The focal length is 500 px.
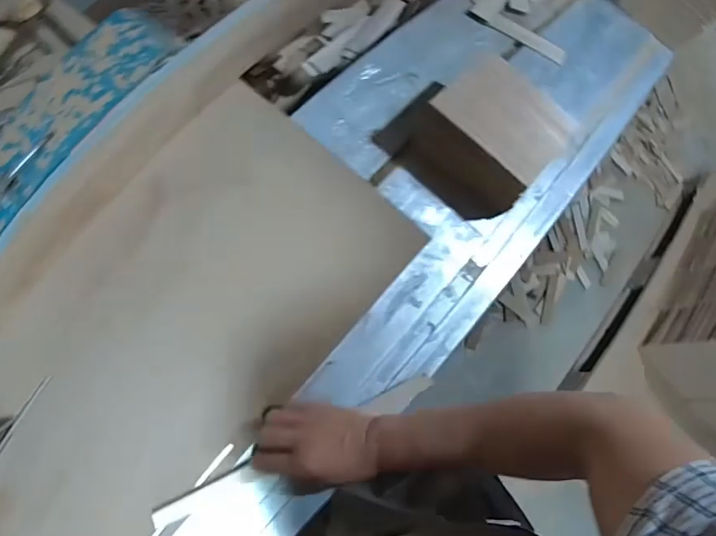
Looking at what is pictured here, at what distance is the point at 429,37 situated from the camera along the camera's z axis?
28.77 inches

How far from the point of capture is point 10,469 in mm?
514

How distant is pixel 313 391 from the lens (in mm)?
586

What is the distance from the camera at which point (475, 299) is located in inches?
25.13

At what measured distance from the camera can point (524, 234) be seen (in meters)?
0.67

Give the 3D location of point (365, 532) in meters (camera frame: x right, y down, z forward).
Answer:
(0.006, 0.287, 0.490)

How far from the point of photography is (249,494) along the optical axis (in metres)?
0.56

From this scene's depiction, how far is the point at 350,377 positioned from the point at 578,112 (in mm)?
558

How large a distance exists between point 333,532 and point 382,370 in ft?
0.68

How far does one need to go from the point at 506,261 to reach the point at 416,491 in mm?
361

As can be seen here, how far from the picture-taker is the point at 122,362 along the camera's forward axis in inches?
22.44

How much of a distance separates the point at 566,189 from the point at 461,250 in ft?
0.67

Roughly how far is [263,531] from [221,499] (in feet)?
0.22

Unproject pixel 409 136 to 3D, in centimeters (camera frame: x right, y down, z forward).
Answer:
(6.8, -17.9, 66.0)

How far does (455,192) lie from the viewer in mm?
656

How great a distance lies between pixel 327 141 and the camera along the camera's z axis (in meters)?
0.66

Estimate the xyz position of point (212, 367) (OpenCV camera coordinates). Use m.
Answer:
(-0.180, 0.120, 0.587)
